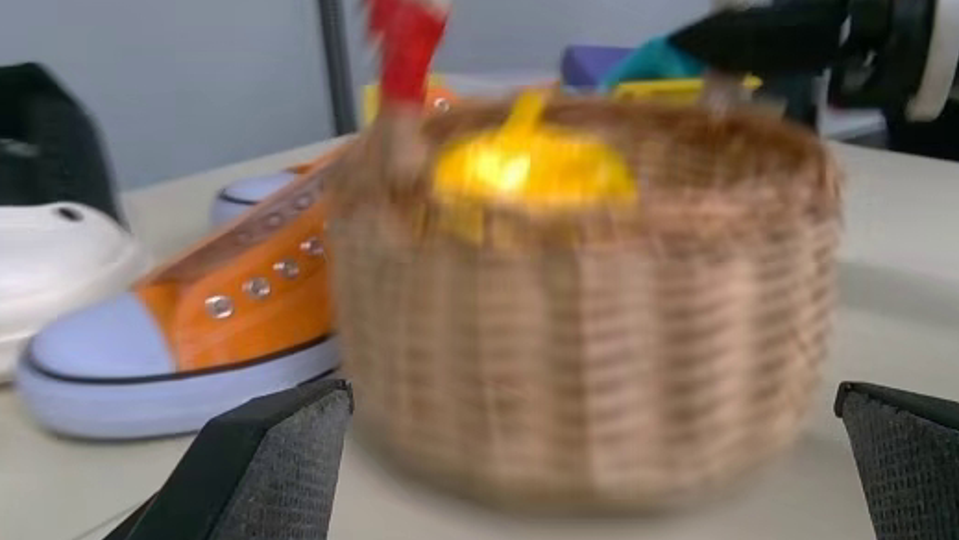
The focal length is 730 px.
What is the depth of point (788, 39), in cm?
26.9
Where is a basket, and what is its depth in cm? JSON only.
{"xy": [590, 368], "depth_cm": 20.5}
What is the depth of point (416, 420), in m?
0.23
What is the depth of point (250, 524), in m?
0.07
